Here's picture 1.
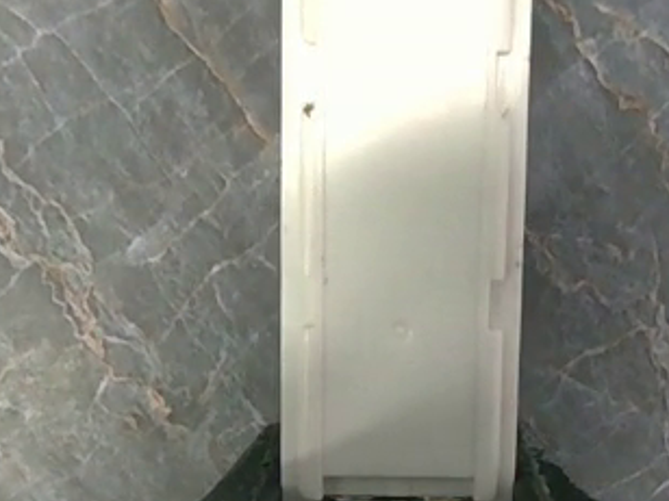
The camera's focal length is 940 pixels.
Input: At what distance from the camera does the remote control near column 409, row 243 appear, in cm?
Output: 11.4 cm
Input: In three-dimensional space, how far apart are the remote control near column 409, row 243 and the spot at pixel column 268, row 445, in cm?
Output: 3.7 cm
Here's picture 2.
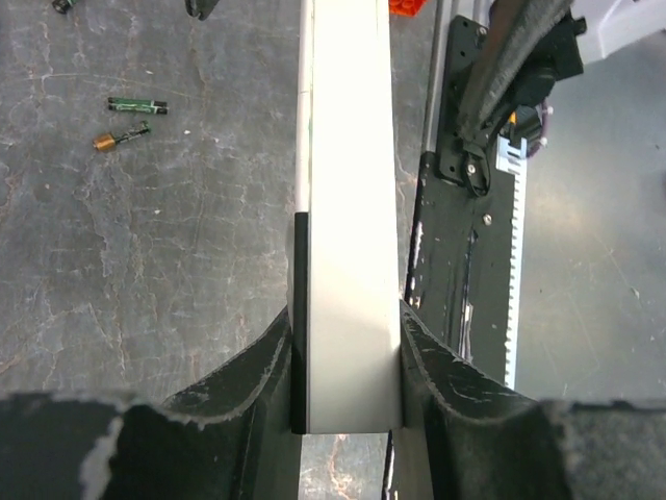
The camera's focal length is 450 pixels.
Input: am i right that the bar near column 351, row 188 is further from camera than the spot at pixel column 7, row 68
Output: no
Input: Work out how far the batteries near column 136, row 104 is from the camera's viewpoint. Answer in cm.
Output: 36.2 cm
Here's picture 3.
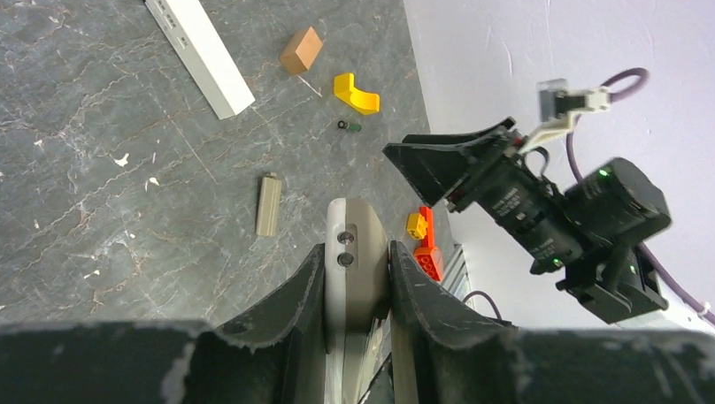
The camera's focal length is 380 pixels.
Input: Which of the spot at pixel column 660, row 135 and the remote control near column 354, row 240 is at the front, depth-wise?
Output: the remote control near column 354, row 240
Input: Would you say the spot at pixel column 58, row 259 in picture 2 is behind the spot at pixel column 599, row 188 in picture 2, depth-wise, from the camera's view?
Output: no
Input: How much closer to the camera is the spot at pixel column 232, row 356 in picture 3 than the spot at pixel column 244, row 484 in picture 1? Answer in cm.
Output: 7.0 cm
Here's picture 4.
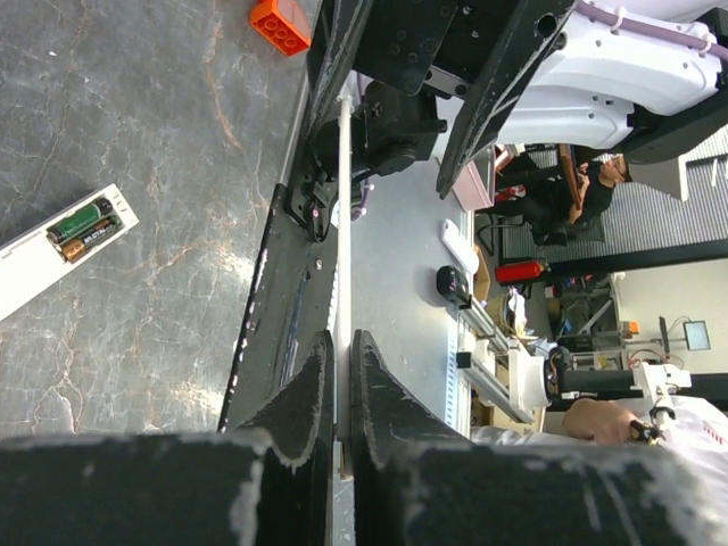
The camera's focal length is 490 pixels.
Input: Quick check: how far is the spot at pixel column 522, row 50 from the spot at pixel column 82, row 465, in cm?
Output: 21.9 cm
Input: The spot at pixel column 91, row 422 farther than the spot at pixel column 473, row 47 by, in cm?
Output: 4.7 cm
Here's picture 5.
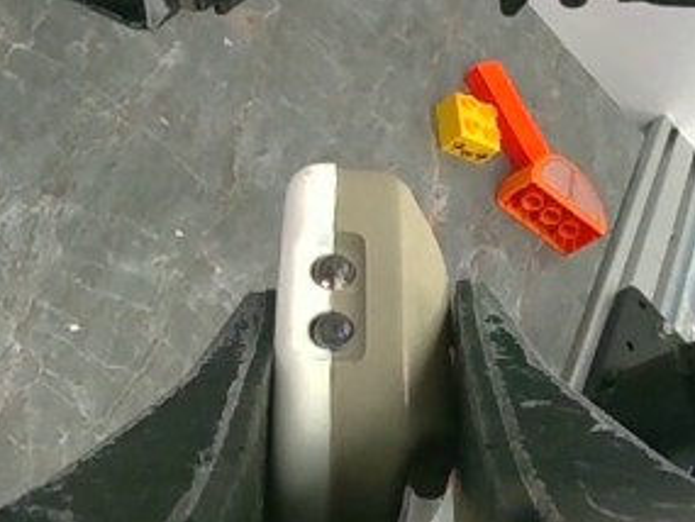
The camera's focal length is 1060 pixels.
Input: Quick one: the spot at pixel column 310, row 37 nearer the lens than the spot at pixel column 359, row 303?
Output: no
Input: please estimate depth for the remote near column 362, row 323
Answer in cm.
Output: 12.1 cm
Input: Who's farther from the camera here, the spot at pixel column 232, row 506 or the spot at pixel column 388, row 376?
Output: the spot at pixel column 388, row 376
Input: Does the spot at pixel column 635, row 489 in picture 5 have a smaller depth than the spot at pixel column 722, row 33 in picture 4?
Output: yes
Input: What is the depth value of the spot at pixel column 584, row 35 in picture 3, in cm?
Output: 63.2 cm
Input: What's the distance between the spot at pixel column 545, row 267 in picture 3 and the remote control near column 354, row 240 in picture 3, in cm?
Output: 31.0 cm
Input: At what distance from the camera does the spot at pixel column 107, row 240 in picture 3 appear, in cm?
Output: 25.1 cm
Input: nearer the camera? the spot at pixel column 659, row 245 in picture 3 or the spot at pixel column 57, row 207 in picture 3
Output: the spot at pixel column 57, row 207 in picture 3
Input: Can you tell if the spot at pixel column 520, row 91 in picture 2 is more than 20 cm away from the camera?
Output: yes
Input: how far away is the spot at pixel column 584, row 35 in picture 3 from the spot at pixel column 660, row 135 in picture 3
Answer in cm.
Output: 21.1 cm
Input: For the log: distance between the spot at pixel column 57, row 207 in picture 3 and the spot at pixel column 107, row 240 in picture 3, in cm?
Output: 3.5 cm
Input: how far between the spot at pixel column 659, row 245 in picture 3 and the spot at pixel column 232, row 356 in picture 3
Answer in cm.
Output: 85.3 cm
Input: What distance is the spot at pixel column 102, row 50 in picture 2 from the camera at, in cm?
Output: 36.5 cm
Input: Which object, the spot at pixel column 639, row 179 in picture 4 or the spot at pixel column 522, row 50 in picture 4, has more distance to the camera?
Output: the spot at pixel column 639, row 179 in picture 4
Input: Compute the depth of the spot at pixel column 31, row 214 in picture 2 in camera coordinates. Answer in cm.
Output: 32.7 cm
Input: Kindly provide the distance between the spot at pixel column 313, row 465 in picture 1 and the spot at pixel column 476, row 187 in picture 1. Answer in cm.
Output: 3.9 cm
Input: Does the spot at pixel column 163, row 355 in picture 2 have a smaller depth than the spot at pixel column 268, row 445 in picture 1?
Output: no
